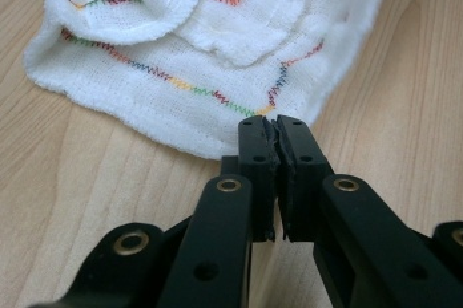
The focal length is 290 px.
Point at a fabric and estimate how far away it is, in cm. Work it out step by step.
Location: (186, 60)
Endpoints: (28, 74), (342, 74)
Apparent size = 342 - 28 = 314 px
Actual size ≈ 14.4 cm
Depth = focal length · actual size / apparent size = 290 · 14.4 / 314 = 13.3 cm
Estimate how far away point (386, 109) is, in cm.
13.2
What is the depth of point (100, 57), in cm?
13.2
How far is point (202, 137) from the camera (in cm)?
11.4
